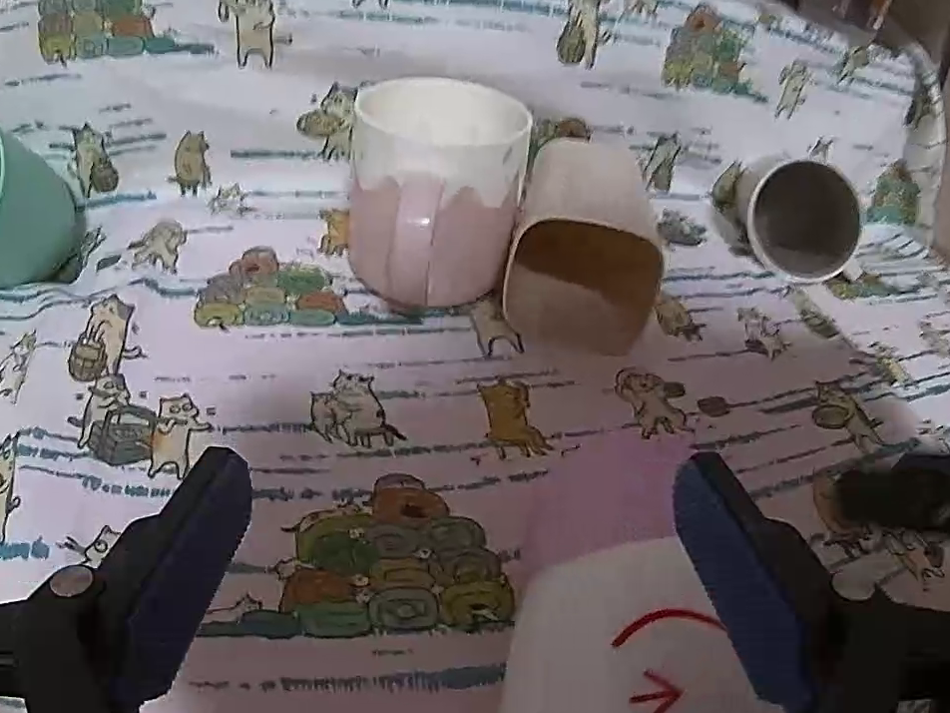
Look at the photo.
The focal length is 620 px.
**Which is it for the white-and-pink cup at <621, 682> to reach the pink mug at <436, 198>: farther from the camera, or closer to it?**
farther

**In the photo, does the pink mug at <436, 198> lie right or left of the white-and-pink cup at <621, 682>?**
left

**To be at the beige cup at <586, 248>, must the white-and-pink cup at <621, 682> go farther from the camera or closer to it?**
farther

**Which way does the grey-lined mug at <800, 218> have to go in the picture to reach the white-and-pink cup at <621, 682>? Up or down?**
down

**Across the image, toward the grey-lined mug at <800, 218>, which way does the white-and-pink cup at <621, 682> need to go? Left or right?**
right

